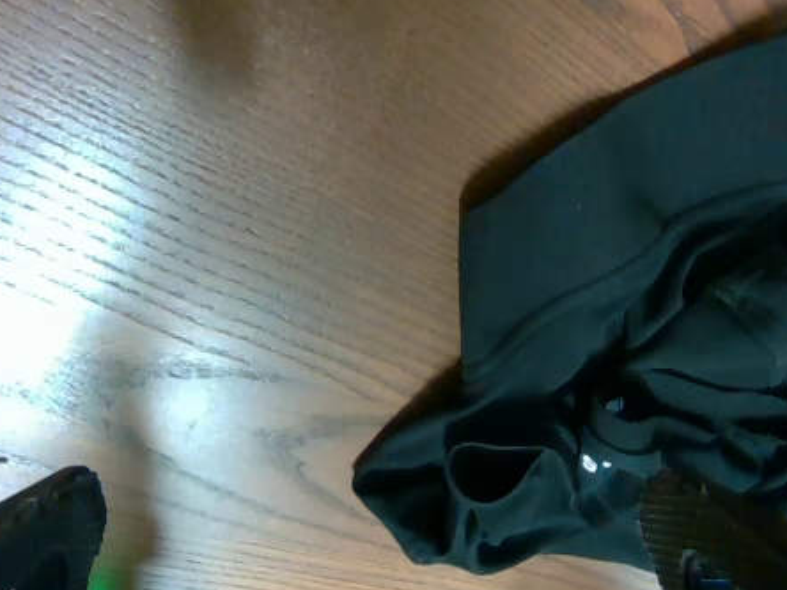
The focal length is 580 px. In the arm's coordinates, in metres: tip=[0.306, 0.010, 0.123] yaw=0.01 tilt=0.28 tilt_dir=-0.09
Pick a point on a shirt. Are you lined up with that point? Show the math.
Shirt: at (654, 346)
Where the gripper would land: (271, 216)
Gap right in the image ≈ 0.170 m
Gap up in the image ≈ -0.072 m
Image right, in the arm's axes = (cos(yaw), sin(yaw)) = (cos(0.01), sin(0.01)) = (1.000, 0.010)
Image up, in the arm's axes = (-sin(yaw), cos(yaw)) = (-0.010, 1.000)
Move = gap right · image right + gap up · image up = 0.170 · (1.000, 0.010) + (-0.072) · (-0.010, 1.000) = (0.171, -0.070) m
Goal = tip + move = (0.306, 0.010) + (0.171, -0.070) = (0.477, -0.060) m
Length of the move = √(0.171² + (-0.070)²) = 0.185 m
Lined up (within 0.02 m)? 0.185 ≥ 0.02, so no
